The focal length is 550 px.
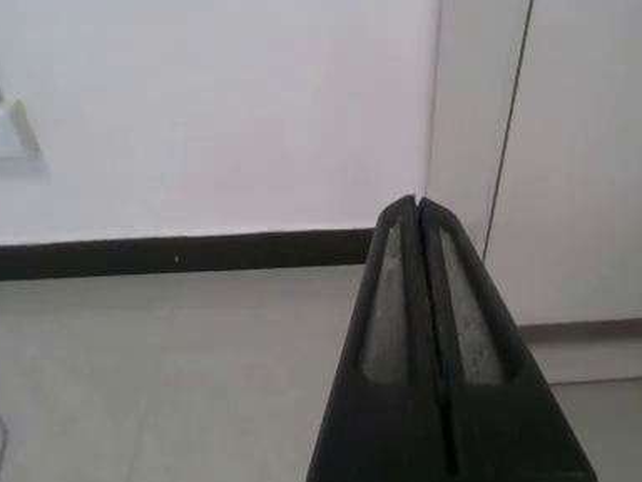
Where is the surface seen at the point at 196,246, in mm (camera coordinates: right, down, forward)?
(-179, 9, 817)

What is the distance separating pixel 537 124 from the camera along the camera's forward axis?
1.450ft

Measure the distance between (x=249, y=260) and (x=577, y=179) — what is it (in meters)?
0.499

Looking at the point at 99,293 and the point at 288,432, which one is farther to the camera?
the point at 99,293

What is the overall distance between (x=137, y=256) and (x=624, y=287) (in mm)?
650

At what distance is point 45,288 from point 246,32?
486 millimetres

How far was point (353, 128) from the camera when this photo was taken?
2.374 feet

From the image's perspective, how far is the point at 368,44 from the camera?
2.152 ft

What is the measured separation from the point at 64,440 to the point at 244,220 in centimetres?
35.6

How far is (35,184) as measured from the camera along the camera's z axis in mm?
757

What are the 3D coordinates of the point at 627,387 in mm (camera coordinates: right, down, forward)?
(416, 199, 701)

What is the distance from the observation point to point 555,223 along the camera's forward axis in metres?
0.513

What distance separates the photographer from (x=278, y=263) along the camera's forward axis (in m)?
0.842

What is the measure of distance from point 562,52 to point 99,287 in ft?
2.315

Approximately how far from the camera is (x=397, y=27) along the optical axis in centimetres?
64.3

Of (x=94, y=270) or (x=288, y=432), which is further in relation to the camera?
(x=94, y=270)

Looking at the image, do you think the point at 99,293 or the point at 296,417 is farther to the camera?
the point at 99,293

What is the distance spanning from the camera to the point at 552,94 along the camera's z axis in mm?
425

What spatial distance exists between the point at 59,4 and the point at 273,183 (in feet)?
1.051

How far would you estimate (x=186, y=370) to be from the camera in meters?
0.739

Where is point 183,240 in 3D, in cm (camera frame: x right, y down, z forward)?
(-19.6, -0.1, 81.0)
